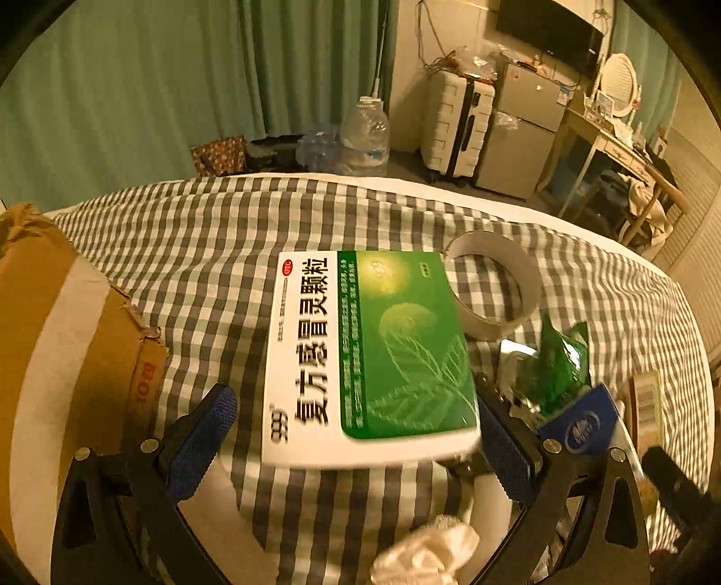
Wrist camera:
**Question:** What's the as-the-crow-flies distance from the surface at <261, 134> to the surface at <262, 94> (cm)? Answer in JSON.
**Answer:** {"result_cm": 30}

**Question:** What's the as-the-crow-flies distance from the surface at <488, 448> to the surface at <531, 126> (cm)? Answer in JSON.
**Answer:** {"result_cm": 158}

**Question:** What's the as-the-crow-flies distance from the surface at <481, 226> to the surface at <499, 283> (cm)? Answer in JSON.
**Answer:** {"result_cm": 5}

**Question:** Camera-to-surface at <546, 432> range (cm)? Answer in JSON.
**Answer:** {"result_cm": 12}

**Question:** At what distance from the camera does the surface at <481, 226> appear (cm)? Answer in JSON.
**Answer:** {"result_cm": 21}

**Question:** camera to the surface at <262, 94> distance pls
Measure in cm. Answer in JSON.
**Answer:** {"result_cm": 134}

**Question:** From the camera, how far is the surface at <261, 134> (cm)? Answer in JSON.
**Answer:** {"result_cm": 157}

